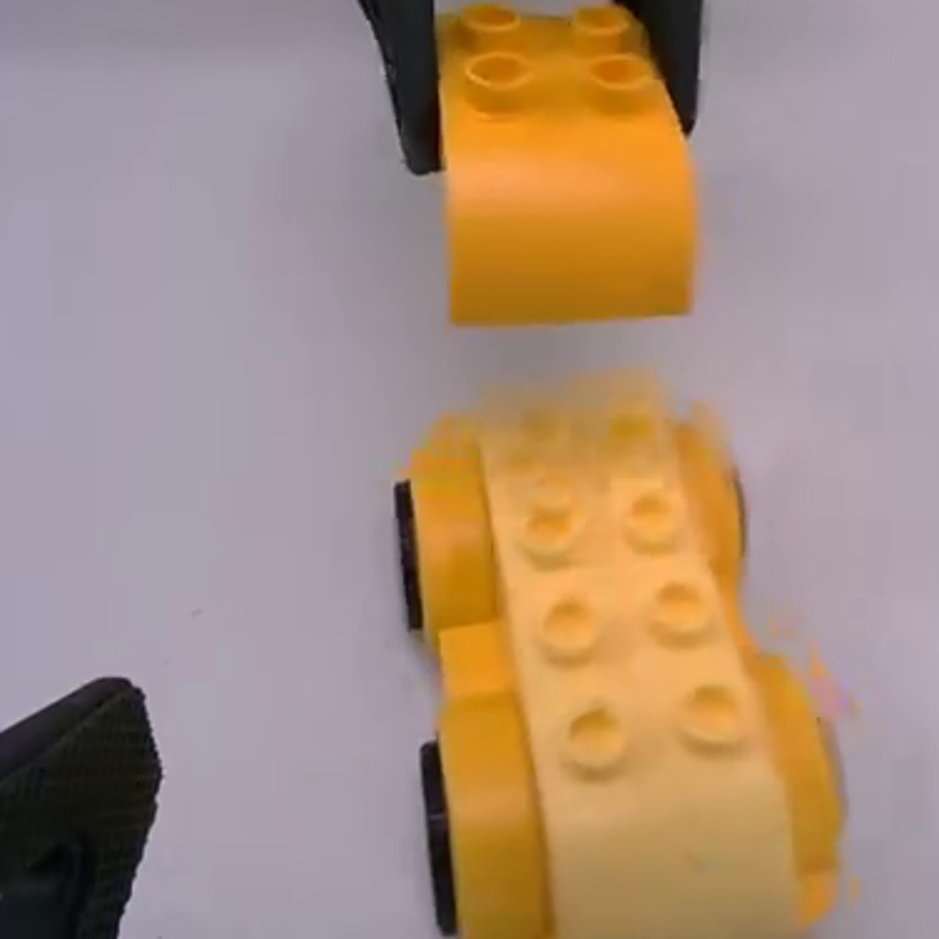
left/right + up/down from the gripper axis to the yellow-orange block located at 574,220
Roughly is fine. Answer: 0.01 m to the left, 0.04 m up
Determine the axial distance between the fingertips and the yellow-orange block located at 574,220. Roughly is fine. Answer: 0.05 m
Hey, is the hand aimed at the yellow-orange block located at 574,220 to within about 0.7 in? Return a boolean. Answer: false
